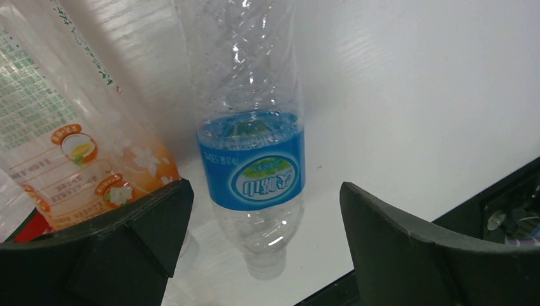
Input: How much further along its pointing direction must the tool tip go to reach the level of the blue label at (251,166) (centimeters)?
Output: 0.7cm.
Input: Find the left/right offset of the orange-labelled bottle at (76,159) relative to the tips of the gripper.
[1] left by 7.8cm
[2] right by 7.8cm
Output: 1
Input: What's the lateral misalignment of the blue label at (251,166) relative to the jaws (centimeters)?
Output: Left by 0.7cm.
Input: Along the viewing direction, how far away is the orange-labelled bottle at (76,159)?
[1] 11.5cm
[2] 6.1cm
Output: 1
